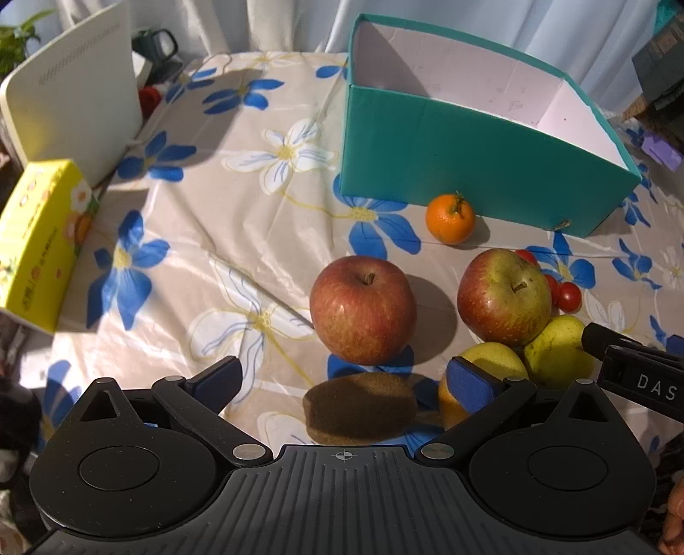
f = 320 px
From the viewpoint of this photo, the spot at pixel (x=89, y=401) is 0.067m away.
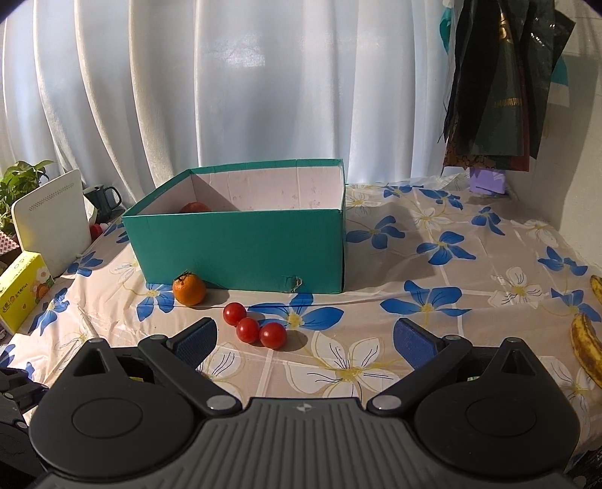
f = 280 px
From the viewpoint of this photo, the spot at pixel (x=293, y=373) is 0.239m away.
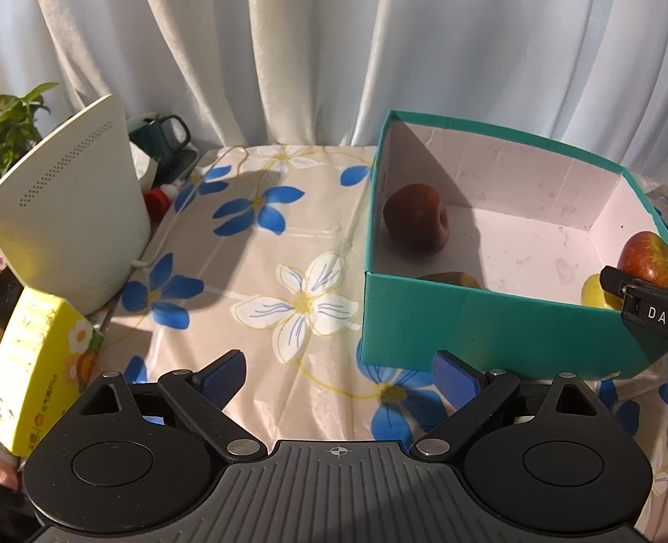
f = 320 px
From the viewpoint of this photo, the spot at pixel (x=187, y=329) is 0.257m away.
